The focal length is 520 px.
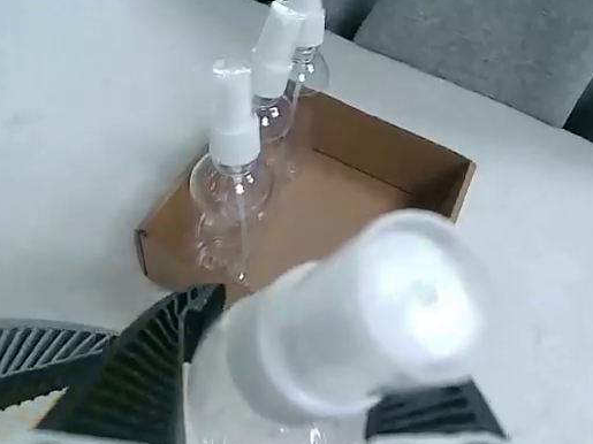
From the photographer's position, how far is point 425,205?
14.96 inches

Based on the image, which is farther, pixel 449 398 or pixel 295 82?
pixel 295 82

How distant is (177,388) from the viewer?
0.096 metres

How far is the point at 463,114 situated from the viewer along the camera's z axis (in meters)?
0.448

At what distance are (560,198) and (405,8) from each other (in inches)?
7.79

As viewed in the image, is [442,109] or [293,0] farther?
[442,109]

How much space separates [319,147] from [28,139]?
0.686 feet

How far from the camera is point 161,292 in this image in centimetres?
31.6

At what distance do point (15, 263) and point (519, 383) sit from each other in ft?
1.022

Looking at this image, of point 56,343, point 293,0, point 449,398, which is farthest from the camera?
point 293,0

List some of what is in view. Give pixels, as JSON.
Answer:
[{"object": "bottle", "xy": [372, 305]}]

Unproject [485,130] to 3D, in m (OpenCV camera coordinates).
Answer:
(0.160, -0.078, 0.441)

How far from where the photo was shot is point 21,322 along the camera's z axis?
160 mm

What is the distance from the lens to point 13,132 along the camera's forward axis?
37.2 cm

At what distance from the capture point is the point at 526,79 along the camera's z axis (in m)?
0.422

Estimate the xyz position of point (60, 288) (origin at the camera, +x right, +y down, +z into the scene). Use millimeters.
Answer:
(-139, 39, 308)

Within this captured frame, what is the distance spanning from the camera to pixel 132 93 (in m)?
0.413

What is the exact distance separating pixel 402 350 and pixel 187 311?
0.169ft
